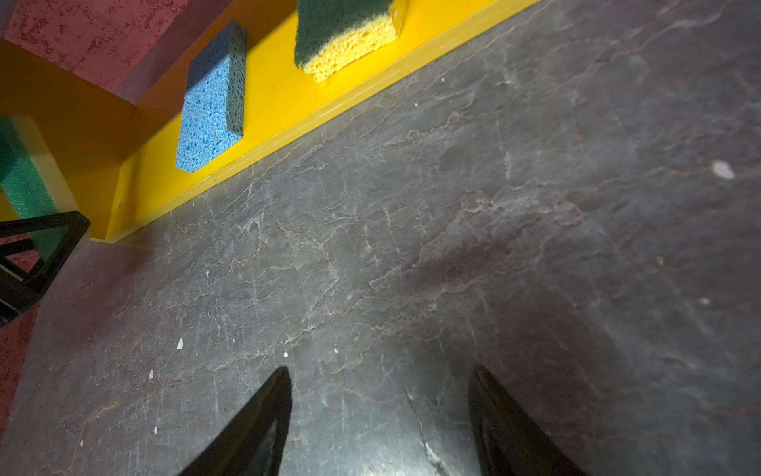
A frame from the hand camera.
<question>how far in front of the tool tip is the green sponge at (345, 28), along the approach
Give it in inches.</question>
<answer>4.6</answer>
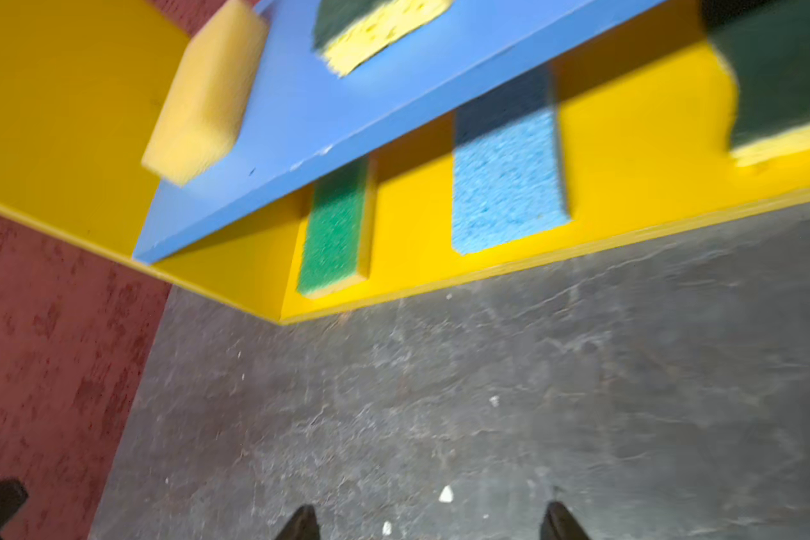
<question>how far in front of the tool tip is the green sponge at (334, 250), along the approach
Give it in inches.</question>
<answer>10.7</answer>
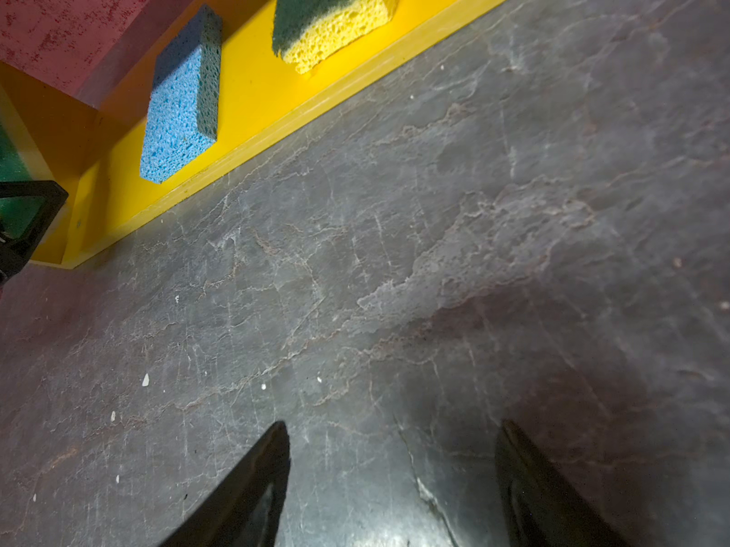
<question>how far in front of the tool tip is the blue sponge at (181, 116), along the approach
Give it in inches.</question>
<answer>7.0</answer>
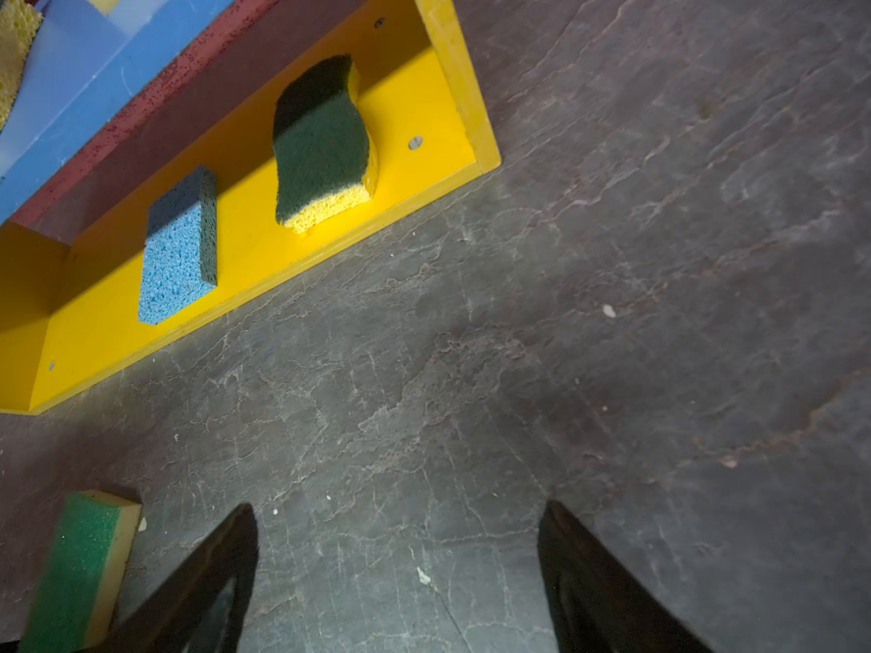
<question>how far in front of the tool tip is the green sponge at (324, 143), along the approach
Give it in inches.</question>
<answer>7.5</answer>
